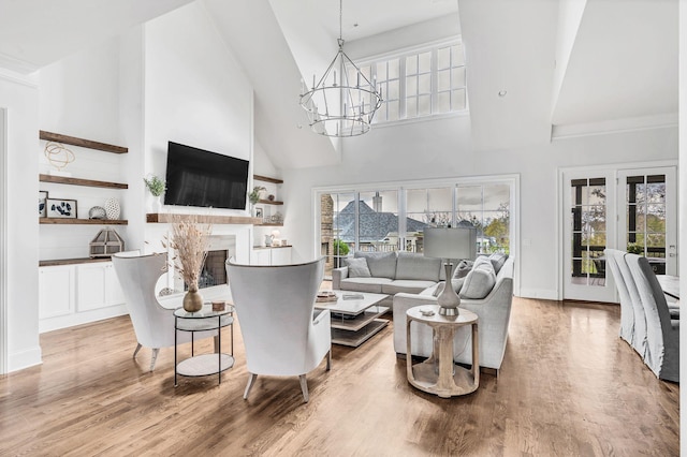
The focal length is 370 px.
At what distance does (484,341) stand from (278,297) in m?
1.82

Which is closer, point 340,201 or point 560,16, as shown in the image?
point 560,16

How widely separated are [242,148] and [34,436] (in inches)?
217

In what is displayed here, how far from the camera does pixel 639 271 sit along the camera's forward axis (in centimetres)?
300

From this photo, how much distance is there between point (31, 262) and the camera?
11.0 feet

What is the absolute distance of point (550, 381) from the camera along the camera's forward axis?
9.82 feet

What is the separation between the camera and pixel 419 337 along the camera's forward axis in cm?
338

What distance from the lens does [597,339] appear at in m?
4.10

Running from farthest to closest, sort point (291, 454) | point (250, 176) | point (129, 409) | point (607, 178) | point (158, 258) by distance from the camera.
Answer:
point (250, 176) > point (607, 178) > point (158, 258) > point (129, 409) > point (291, 454)

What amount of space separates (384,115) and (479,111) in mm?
2227

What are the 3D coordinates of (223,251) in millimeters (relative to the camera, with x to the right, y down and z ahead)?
(-2154, 415, 6664)

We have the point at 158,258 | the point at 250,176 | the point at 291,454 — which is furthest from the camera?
the point at 250,176

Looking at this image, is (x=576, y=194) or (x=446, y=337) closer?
(x=446, y=337)

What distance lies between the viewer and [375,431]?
2268mm

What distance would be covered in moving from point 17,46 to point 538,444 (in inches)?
181

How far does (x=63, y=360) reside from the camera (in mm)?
3475

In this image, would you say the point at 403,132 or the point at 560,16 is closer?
the point at 560,16

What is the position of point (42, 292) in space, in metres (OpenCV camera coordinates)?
(-3.49, 0.74, 4.29)

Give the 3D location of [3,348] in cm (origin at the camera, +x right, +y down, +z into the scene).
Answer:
(-289, 102, 315)

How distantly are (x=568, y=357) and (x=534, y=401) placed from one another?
1.19m

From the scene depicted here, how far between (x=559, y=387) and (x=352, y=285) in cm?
323

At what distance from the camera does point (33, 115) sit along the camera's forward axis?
3.33m

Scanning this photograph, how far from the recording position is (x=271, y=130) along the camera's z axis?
792 cm
